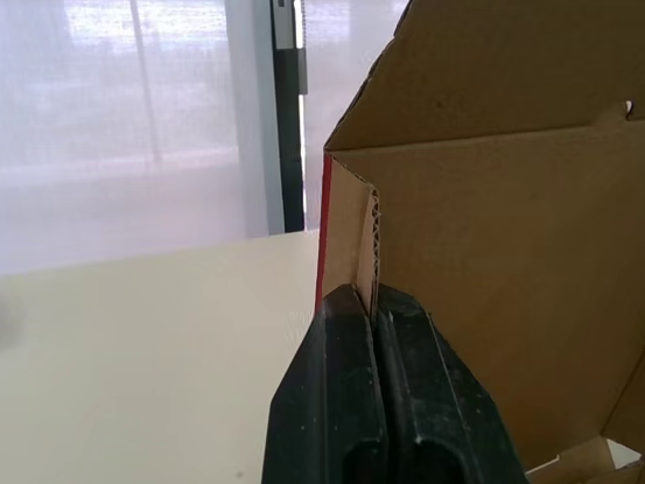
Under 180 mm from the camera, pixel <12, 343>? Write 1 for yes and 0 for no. 0
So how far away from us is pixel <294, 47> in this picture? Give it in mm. 785 mm
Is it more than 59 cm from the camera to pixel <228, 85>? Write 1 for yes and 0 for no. 1
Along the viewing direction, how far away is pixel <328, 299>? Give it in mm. 85 mm
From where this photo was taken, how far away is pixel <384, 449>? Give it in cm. 6 cm
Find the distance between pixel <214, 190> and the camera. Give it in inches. 33 in
